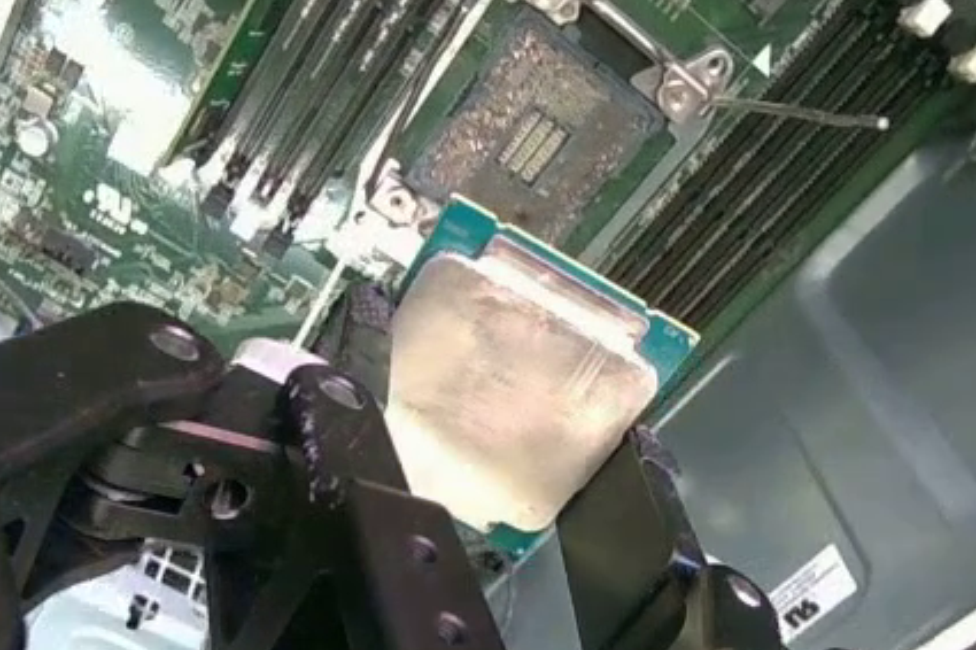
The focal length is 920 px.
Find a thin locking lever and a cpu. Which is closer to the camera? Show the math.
Thin locking lever: at (804, 118), depth: about 25.7 cm
Cpu: at (520, 387), depth: about 14.3 cm
Comparison: 14.3 < 25.7
Closer: cpu
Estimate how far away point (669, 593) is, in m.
0.123
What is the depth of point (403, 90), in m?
0.254
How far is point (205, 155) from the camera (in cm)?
26.1
